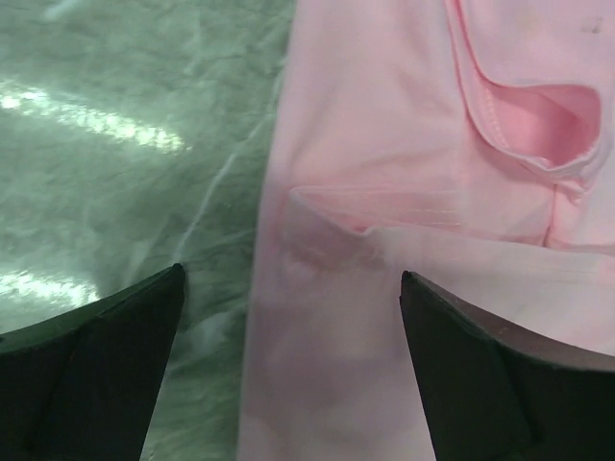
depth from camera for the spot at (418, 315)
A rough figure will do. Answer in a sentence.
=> The spot at (418, 315) has a depth from the camera of 5 in.
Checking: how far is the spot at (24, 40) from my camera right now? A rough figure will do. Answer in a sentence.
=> In this image, the depth of the spot at (24, 40) is roughly 5 in.
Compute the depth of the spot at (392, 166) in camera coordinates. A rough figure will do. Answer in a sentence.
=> From where the picture was taken, the spot at (392, 166) is about 7 in away.
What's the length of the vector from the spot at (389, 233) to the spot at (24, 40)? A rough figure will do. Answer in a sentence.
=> The spot at (389, 233) and the spot at (24, 40) sit about 6 in from each other.
